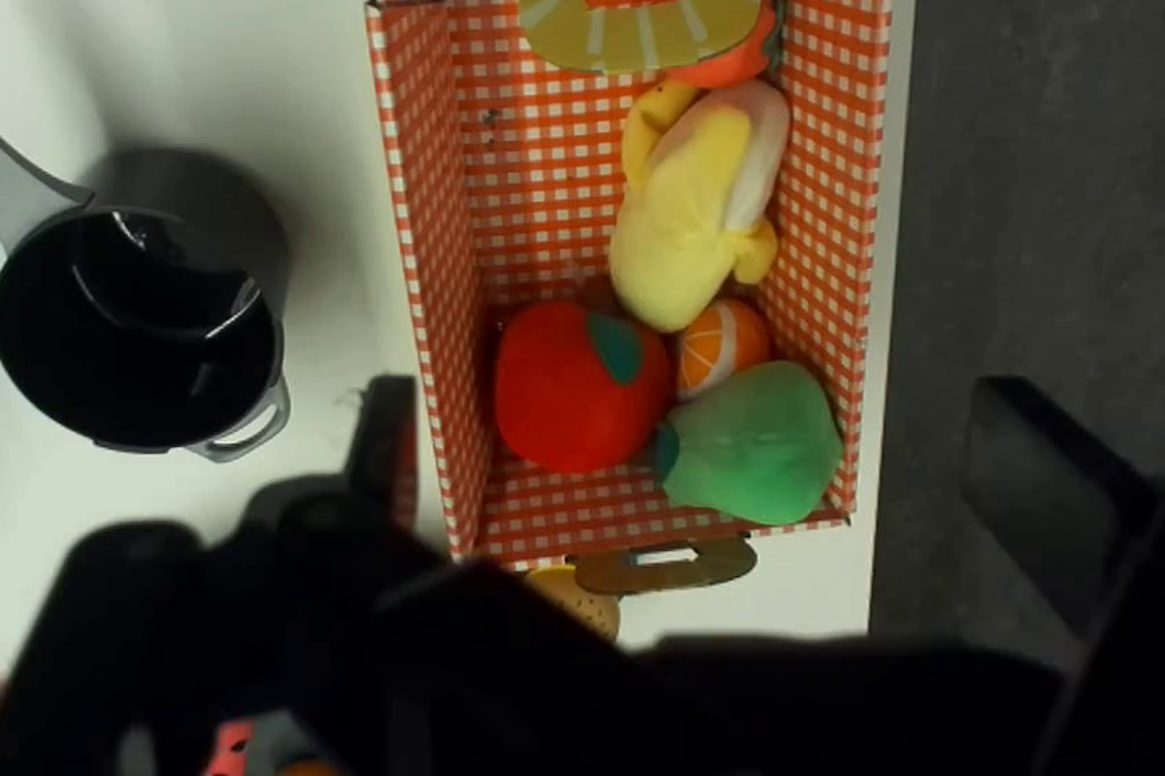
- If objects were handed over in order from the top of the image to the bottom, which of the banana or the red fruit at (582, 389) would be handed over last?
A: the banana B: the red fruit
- B
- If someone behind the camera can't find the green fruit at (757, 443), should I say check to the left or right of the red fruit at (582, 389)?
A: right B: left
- A
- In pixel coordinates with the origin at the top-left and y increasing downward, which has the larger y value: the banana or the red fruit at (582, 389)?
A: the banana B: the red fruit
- B
